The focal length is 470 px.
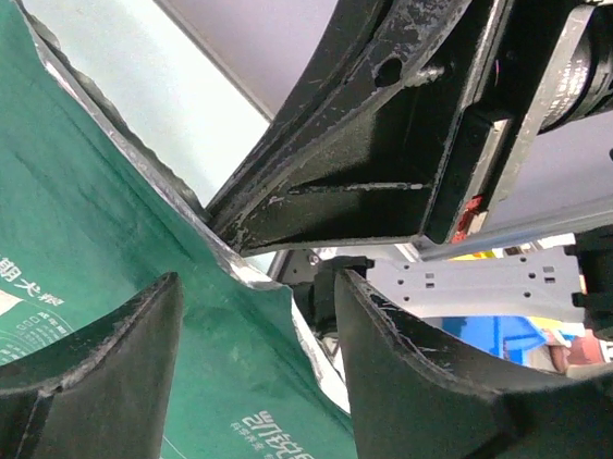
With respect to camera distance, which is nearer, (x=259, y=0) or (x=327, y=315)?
(x=327, y=315)

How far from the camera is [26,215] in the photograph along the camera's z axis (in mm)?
146

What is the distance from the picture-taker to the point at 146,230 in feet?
0.452

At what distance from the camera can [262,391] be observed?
163mm

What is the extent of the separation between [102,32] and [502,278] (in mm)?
515

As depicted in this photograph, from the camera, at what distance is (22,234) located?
0.150 metres

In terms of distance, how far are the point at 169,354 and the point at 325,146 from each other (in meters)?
0.076

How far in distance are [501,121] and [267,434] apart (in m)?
0.135

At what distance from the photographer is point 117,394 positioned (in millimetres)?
83

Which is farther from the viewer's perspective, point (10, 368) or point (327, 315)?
point (327, 315)

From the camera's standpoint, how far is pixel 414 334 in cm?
9.5

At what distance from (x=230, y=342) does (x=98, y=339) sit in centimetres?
7.2

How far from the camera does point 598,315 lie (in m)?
0.416

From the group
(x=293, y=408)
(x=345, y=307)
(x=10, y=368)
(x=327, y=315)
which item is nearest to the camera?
(x=10, y=368)

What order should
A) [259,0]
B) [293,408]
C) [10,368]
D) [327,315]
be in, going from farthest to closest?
[259,0], [327,315], [293,408], [10,368]

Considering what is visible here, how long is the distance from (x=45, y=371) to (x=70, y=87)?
89 mm

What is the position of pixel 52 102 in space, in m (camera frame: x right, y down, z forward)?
(-0.073, -0.036, 0.127)

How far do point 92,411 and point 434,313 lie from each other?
445 millimetres

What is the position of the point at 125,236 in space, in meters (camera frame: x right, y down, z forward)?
(-0.056, 0.002, 0.141)

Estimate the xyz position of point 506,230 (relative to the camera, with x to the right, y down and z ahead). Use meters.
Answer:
(0.336, 0.000, 0.826)

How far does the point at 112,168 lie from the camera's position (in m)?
0.132

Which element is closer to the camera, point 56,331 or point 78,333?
point 78,333

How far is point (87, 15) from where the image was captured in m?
0.521
